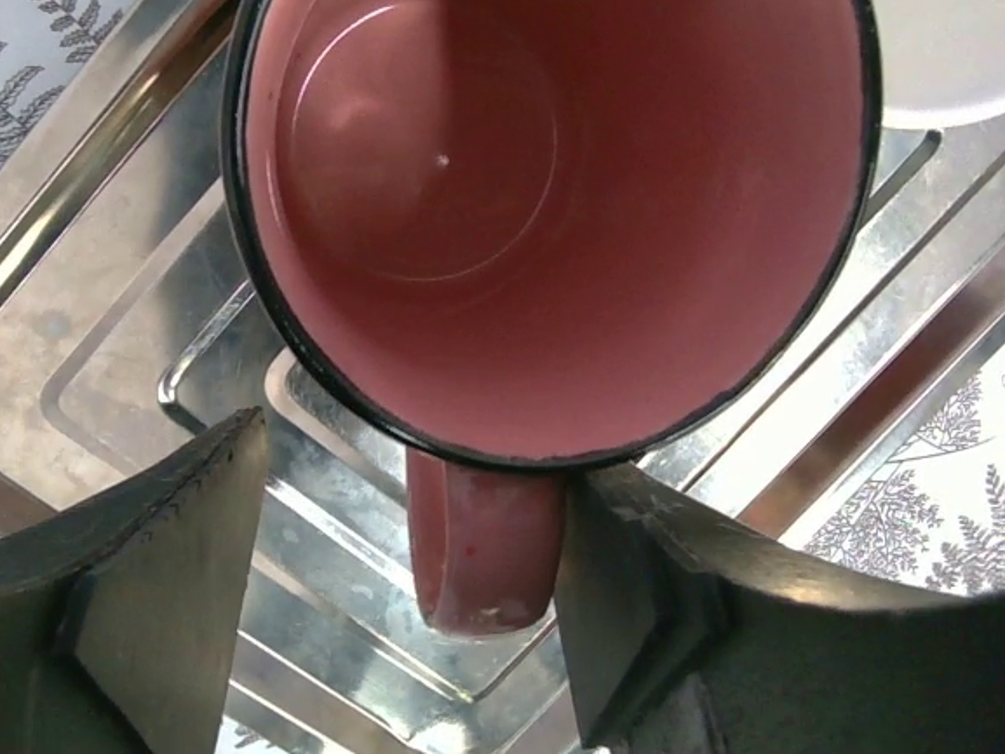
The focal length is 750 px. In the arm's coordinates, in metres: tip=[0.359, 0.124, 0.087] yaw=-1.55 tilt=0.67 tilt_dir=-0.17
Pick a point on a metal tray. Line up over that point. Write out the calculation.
Metal tray: at (72, 340)
Spot straight below the gripper: (400, 438)
Error right in the picture ~ -0.081 m
Error up in the picture ~ 0.007 m
Picture right, in the arm's axes = (cos(yaw), sin(yaw)) = (cos(-1.55), sin(-1.55)) = (0.021, -1.000)
Picture up, in the arm's axes = (-sin(yaw), cos(yaw)) = (1.000, 0.021)
Move = error right * picture right + error up * picture up = -0.081 * (0.021, -1.000) + 0.007 * (1.000, 0.021) = (0.005, 0.081) m
Goal = tip + move = (0.359, 0.124) + (0.005, 0.081) = (0.364, 0.205) m
Distance to move = sqrt(0.005**2 + 0.081**2) = 0.081 m
Lined up before moving (within 0.02 m)? 0.081 >= 0.02, so no
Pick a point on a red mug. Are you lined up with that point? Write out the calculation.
Red mug: at (553, 101)
Spot straight below the gripper: (400, 438)
Error right in the picture ~ 0.037 m
Error up in the picture ~ 0.067 m
Picture right, in the arm's axes = (cos(yaw), sin(yaw)) = (cos(-1.55), sin(-1.55)) = (0.021, -1.000)
Picture up, in the arm's axes = (-sin(yaw), cos(yaw)) = (1.000, 0.021)
Move = error right * picture right + error up * picture up = 0.037 * (0.021, -1.000) + 0.067 * (1.000, 0.021) = (0.068, -0.036) m
Goal = tip + move = (0.359, 0.124) + (0.068, -0.036) = (0.427, 0.088) m
Distance to move = sqrt(0.068**2 + (-0.036)**2) = 0.077 m
Lined up (within 0.02 m)? 0.077 >= 0.02, so no
